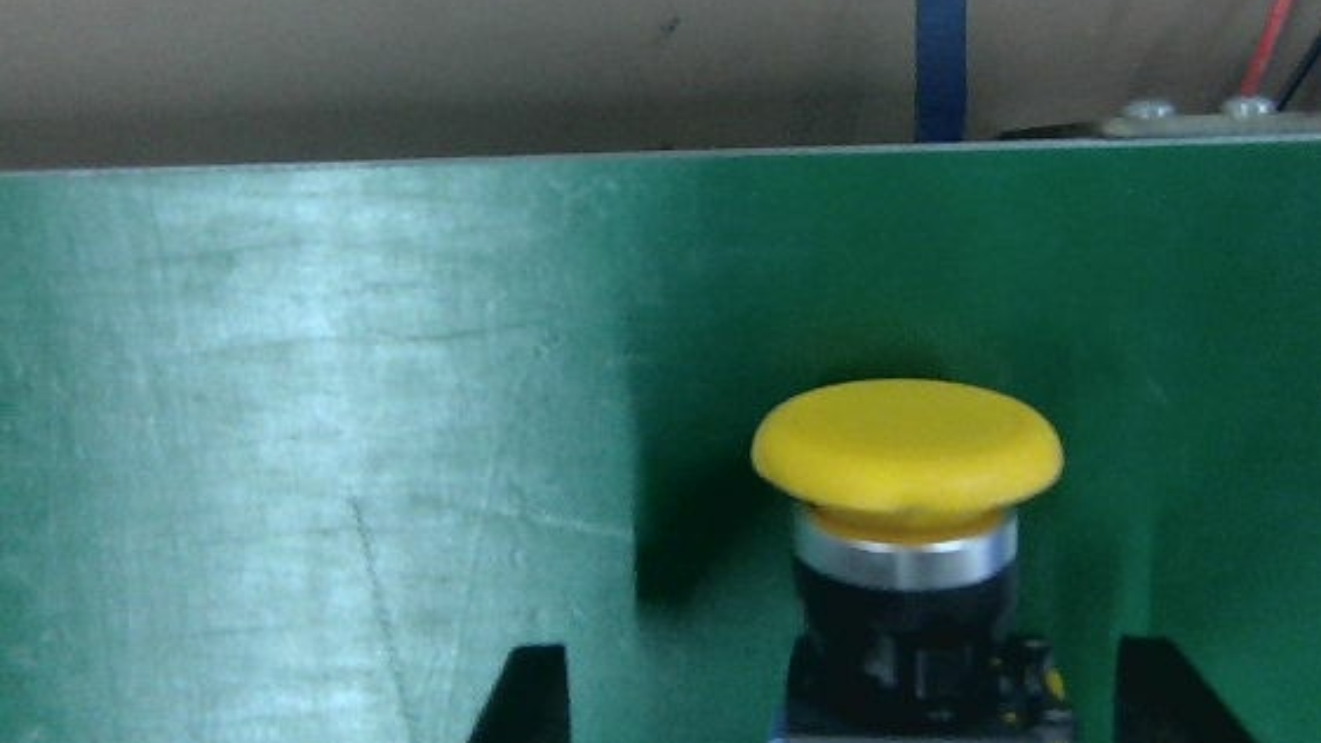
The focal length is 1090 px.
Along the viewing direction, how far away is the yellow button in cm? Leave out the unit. 14
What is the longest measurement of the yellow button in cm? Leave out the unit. 4
